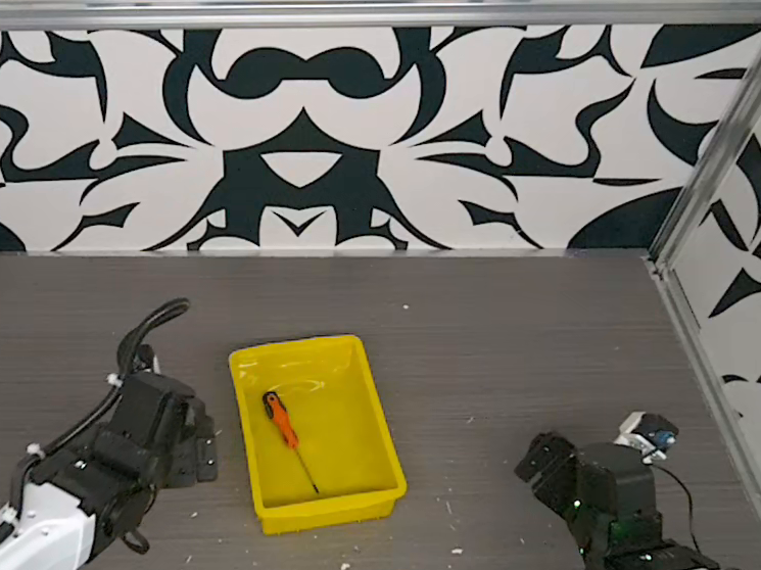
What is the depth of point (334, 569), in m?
0.908
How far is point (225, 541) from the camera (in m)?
0.933
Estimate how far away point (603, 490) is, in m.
0.699
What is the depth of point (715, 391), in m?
1.130
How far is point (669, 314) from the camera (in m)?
1.194
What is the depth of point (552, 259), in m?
1.257
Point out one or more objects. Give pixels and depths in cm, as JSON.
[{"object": "orange handled screwdriver", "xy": [271, 404], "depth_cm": 103.0}, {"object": "yellow plastic bin", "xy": [319, 448], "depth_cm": 101.9}]
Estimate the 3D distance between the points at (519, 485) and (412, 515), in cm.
14.9
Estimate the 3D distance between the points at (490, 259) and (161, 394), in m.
0.757
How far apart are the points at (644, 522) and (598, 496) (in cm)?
4.2
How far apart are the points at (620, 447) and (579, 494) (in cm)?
5.8
